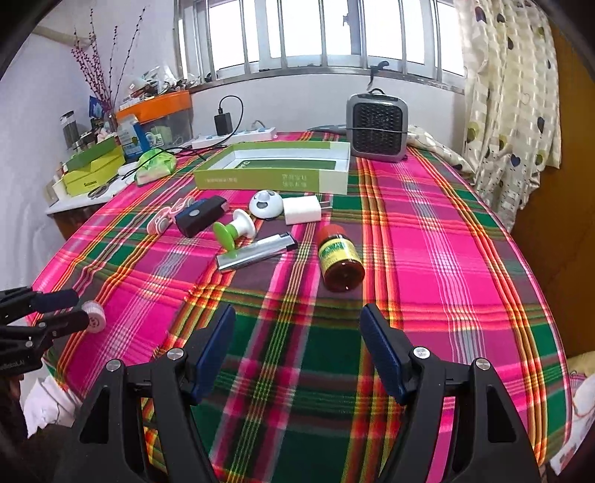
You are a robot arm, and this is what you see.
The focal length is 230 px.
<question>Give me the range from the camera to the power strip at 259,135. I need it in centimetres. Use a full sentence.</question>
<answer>Measured from the camera, the power strip at 259,135 is 55.3 centimetres away.</answer>
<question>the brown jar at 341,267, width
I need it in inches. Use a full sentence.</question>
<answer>The span of the brown jar at 341,267 from edge to edge is 1.1 inches.</answer>
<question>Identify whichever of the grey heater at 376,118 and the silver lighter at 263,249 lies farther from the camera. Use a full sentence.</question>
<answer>Comparing the grey heater at 376,118 with the silver lighter at 263,249, the object at greater depth is the grey heater.</answer>
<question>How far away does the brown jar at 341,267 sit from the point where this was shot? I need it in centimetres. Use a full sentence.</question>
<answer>Along the camera's viewing axis, the brown jar at 341,267 is 16.0 centimetres out.</answer>
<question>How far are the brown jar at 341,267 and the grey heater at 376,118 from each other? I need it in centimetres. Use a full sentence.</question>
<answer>The distance separating the brown jar at 341,267 and the grey heater at 376,118 is roughly 32.6 centimetres.</answer>
